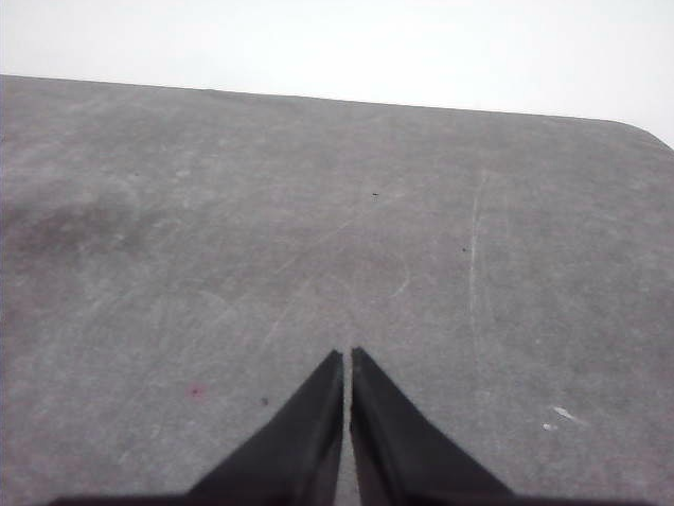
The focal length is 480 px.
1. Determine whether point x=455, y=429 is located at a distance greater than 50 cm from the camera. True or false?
False.
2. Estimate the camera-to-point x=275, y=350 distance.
28.1 cm.
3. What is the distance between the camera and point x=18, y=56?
68.8 cm.
